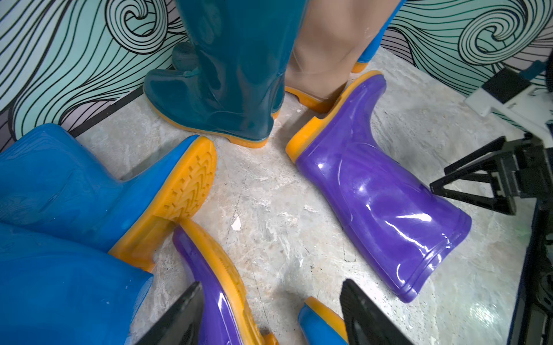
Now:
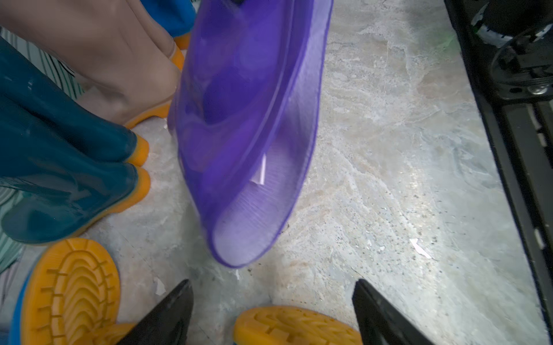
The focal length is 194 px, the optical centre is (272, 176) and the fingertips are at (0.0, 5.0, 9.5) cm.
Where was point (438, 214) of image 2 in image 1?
[457, 335]
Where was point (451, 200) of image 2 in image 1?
[470, 334]
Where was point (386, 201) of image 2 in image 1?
[429, 300]
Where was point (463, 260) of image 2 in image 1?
out of view
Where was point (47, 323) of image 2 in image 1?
[177, 192]
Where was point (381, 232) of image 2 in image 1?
[415, 316]
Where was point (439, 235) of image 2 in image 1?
out of view
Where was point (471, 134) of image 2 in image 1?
[504, 304]
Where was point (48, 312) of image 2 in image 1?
[182, 184]
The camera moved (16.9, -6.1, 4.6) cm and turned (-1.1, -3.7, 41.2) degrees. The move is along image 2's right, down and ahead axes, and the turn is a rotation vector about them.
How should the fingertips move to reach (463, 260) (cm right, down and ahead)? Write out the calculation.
Match in image 1: out of view, so can't triangulate
Depth ~ 18.6 cm
Right of the camera ~ 18.3 cm
Down from the camera ~ 7.5 cm
From the fingertips = (right, down, depth) - fingertips = (18.3, 7.5, 18.6) - (0.0, 5.0, 9.5) = (18.3, 2.5, 9.1) cm
Is that point where the fingertips would close? no
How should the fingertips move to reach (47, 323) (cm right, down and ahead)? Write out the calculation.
Match in image 1: (177, 192)
Lens distortion: small
Without the rotation = (177, 192) rotated by (1.1, 3.7, -41.2) degrees = (223, 241)
Shift in x = 223 - 47 = 176 px
Pixels from centre = 223 - 272 = -49 px
Depth = (focal length * move right - pixels from centre * move ahead) / shift = (194 * 16.9 - (-49) * 4.6) / 176 = (3278.6 - (-225.4)) / 176 = 3504 / 176 = 19.9 cm
Right of the camera ~ -23.2 cm
Down from the camera ~ 14.3 cm
From the fingertips = (right, down, depth) - fingertips = (-23.2, 14.3, 19.9) - (0.0, 5.0, 9.5) = (-23.2, 9.3, 10.4) cm
Is that point where the fingertips would close? no
